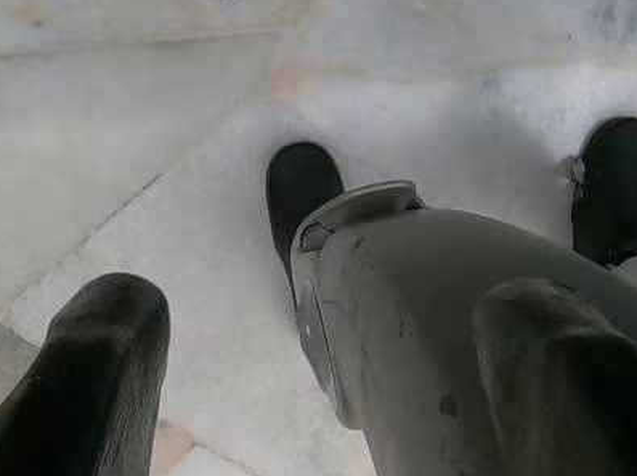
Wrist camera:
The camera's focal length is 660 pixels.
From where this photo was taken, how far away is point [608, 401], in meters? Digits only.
0.071

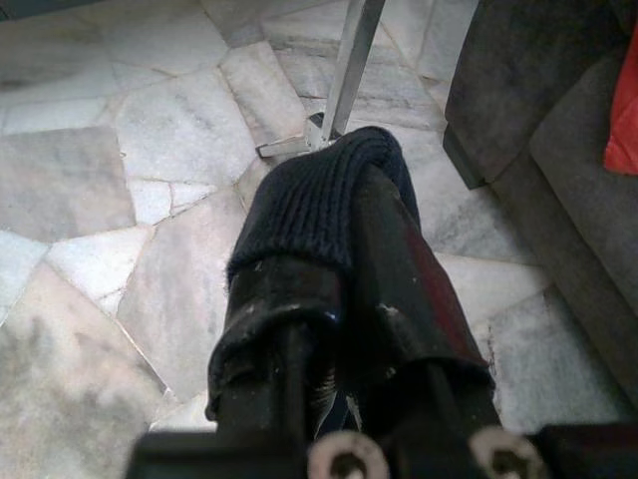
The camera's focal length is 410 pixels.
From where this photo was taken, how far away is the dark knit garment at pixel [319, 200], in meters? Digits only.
0.068

